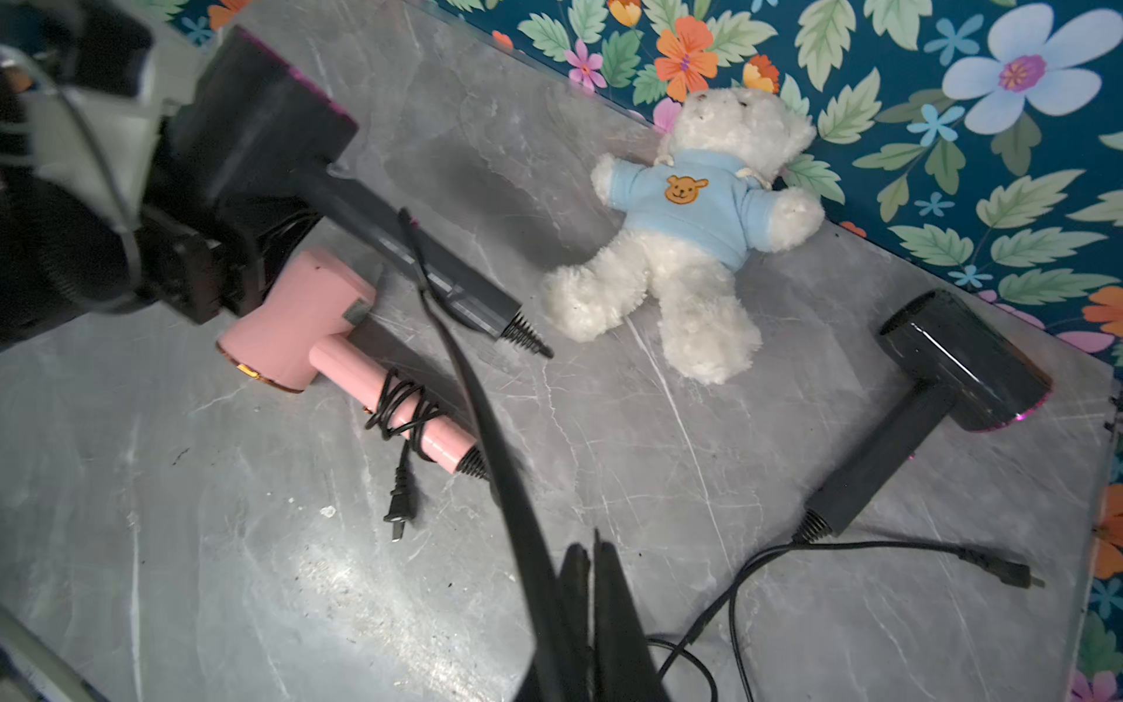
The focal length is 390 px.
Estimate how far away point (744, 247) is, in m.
0.358
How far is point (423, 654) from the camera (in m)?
0.334
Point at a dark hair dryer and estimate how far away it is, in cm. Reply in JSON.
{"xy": [980, 384], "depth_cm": 33.7}
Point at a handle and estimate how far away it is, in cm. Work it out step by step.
Pixel: (871, 464)
Endpoints: (821, 519), (943, 384)
Span in pixels = √((943 − 821)² + (519 − 384)²) = 182 px
True span ≈ 16.2 cm
Distance from the camera = focal length × true span ÷ span in pixels = 390 × 16.2 ÷ 182 = 34.7 cm
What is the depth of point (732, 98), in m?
0.358
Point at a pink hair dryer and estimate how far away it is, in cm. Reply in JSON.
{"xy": [286, 342], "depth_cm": 33.9}
